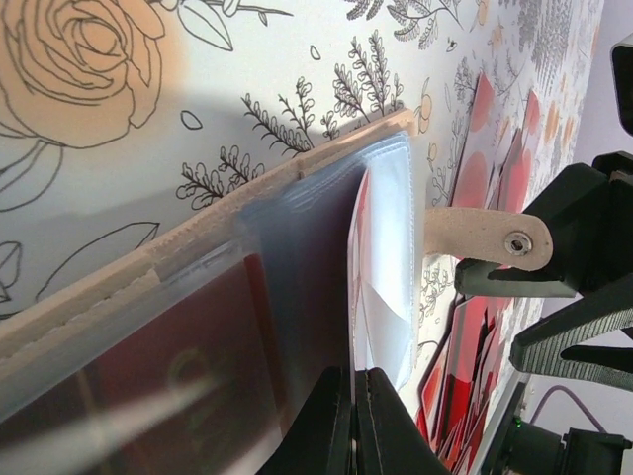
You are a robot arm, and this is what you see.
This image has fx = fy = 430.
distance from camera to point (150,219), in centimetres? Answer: About 7.2 cm from the camera.
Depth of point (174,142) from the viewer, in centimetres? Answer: Its depth is about 7.3 cm.
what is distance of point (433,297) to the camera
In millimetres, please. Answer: Estimated at 204 mm.
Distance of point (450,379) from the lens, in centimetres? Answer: 24.7 cm or so.
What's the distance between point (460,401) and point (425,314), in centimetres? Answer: Roughly 11.7 cm.
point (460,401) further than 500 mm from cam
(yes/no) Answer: no
